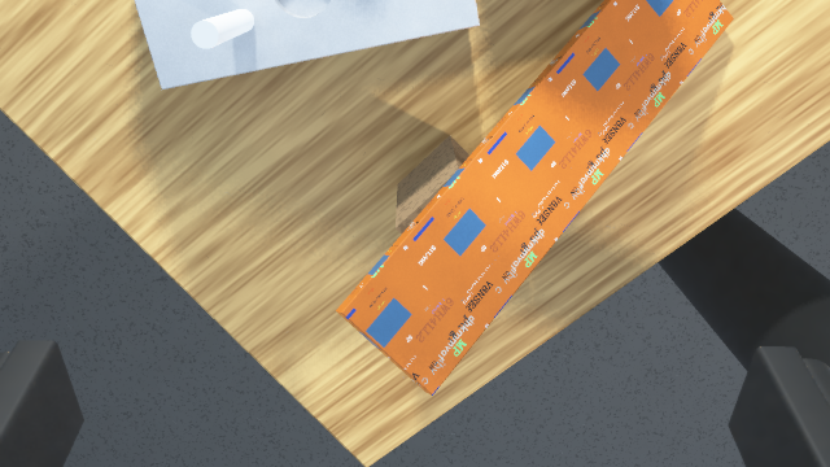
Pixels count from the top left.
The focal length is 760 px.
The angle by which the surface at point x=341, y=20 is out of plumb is 90°.
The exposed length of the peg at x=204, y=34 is 6 cm.
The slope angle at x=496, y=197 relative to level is 27°.
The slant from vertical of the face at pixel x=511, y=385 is 90°.
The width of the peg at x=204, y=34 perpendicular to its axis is 1 cm.
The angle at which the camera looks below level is 70°.
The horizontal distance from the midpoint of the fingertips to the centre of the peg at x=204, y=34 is 8 cm.
